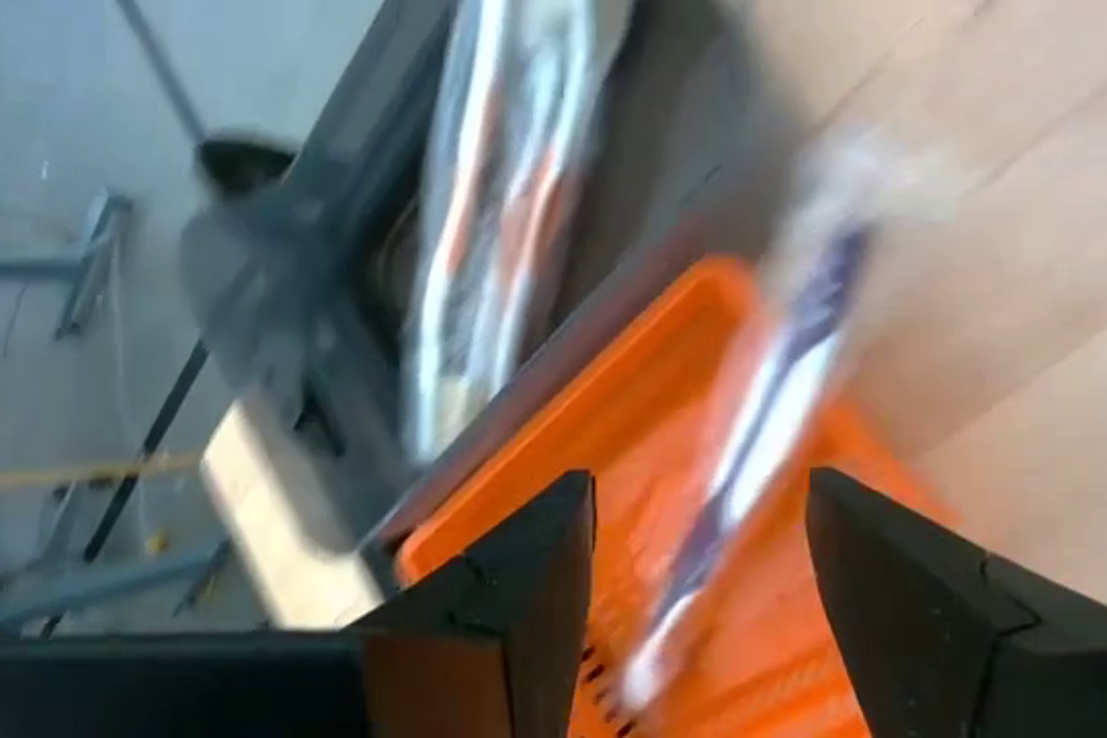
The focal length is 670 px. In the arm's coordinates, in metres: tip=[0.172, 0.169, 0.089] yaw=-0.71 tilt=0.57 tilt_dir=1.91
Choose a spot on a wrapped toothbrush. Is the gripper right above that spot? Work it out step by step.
Wrapped toothbrush: pixel (743, 462)
Going straight down, the gripper lands at: (779, 447)
Offset right in the image ≈ -0.010 m
Offset up in the image ≈ -0.005 m
Image right, in the arm's axes = (cos(yaw), sin(yaw)) = (cos(-0.71), sin(-0.71)) = (0.758, -0.652)
Image up, in the arm's axes = (-sin(yaw), cos(yaw)) = (0.652, 0.758)
Move = offset right * image right + offset up * image up = -0.010 * (0.758, -0.652) + (-0.005) * (0.652, 0.758) = (-0.011, 0.003) m
New position = tip + move = (0.172, 0.169) + (-0.011, 0.003) = (0.161, 0.172) m
Distance to move = sqrt((-0.011)^2 + 0.003^2) = 0.011 m
Lined up (within 0.02 m)? 0.011 < 0.02, so yes
